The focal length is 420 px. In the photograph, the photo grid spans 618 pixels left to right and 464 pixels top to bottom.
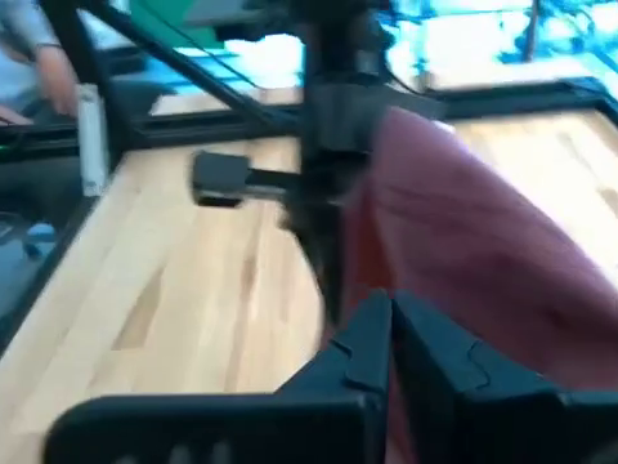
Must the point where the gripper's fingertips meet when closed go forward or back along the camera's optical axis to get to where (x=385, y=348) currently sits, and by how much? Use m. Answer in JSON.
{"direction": "back", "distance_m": 0.036}

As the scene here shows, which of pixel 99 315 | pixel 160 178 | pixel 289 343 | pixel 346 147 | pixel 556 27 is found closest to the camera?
pixel 346 147

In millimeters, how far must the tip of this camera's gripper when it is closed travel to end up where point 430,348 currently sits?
37

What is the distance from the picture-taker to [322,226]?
24.6cm

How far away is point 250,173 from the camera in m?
0.258

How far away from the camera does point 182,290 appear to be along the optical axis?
0.449 meters

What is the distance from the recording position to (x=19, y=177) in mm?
681

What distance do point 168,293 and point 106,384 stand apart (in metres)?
0.103

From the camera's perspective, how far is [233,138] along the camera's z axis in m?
0.670

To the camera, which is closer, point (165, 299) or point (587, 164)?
point (165, 299)

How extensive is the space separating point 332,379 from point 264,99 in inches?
29.65

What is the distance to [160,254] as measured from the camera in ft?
1.636

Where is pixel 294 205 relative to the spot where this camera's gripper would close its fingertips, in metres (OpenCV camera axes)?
(-0.031, -0.035, 0.144)

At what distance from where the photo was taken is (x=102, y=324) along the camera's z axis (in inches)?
17.04

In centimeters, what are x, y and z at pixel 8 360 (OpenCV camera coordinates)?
(-27.6, 11.9, 41.6)

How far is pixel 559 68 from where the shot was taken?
695 millimetres

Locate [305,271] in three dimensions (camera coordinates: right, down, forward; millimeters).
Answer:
(-2, 41, 445)

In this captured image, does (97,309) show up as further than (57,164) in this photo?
No

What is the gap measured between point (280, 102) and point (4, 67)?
1.025m

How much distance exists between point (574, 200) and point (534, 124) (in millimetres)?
184

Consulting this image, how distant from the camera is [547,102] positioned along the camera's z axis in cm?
61.8

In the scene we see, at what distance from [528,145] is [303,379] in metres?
0.601

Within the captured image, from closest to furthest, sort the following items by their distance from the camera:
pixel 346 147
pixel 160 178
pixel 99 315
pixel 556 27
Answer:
pixel 346 147 → pixel 99 315 → pixel 160 178 → pixel 556 27

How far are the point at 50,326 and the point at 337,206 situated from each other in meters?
0.353

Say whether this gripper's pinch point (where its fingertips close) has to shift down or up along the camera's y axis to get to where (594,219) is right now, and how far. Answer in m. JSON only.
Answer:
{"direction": "up", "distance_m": 0.033}

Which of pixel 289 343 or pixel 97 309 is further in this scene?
pixel 97 309

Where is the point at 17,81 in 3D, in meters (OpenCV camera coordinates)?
(-0.840, -0.436, 1.310)
